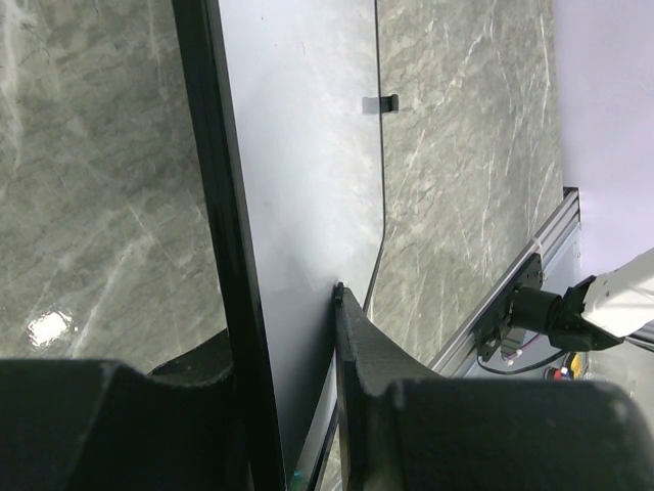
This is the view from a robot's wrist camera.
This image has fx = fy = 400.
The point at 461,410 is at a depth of 3.3 cm.
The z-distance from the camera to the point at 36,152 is 20.8 cm.
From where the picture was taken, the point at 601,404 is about 3.4 cm away.
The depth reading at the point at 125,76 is 22.9 cm.
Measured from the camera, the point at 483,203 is 51.9 cm away.
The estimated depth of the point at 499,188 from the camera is 54.3 cm.
